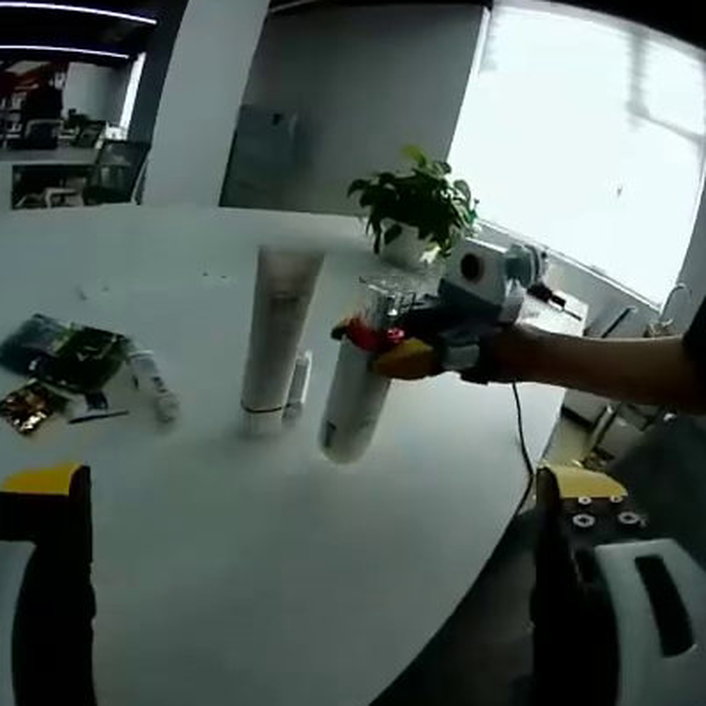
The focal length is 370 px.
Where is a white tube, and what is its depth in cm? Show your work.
Location: (358, 391)
Opposite edges: (329, 397), (381, 409)
Size in the image = sqrt((381 - 329)**2 + (409 - 397)**2) = 53 px
Real size ~ 4.3 cm
Depth = focal length * real size / size in the image = 370 * 4.3 / 53 = 30.0 cm
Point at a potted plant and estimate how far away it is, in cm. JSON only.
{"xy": [422, 211], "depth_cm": 101.9}
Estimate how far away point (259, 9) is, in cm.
240.4
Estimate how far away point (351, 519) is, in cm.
27.2
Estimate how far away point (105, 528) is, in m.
0.201
